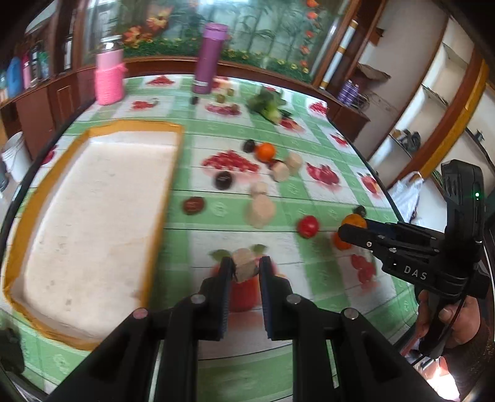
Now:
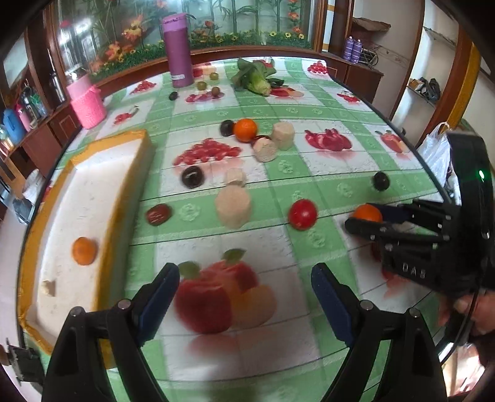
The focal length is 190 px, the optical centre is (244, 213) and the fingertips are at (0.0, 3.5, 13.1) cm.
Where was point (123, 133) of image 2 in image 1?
[156, 121]
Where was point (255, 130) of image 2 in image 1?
[273, 154]
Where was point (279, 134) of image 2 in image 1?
[293, 162]
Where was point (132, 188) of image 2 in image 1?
[172, 177]
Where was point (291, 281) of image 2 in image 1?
[300, 273]
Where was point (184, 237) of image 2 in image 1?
[216, 229]
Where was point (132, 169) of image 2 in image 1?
[175, 159]
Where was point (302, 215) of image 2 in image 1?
[309, 226]
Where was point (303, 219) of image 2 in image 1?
[310, 229]
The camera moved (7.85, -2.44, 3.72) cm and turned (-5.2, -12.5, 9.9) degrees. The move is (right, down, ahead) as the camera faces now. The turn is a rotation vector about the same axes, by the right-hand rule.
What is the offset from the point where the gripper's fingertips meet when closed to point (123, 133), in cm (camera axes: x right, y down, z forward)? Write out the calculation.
Match in image 1: (156, 121)
Lens distortion: too large to triangulate
Estimated depth ~ 21.9 cm
Right of the camera ~ -17.7 cm
Down from the camera ~ -11.6 cm
From the fingertips = (right, down, depth) - fingertips = (-17.7, -11.6, 21.9) - (0.0, 3.5, 13.1) = (-17.7, -15.1, 8.8) cm
Between the fingers? no
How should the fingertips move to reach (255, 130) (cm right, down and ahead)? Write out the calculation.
Match in image 1: (273, 154)
Lens distortion: small
Without the rotation = (273, 154) rotated by (5.2, 12.5, -9.9) degrees = (306, 122)
Disparity in x = 306 - 255 = 51 px
Pixels from centre = 306 - 244 = 62 px
Depth = (focal length * move right - pixels from centre * move ahead) / disparity = (190 * 7.85 - 62 * 3.72) / 51 = (1491.5 - 230.64) / 51 = 1260.86 / 51 = 24.7 cm
Right of the camera ~ 1.5 cm
Down from the camera ~ -11.6 cm
From the fingertips = (right, down, depth) - fingertips = (1.5, -11.6, 24.7) - (0.0, 3.5, 13.1) = (1.5, -15.1, 11.6) cm
Between the fingers? no
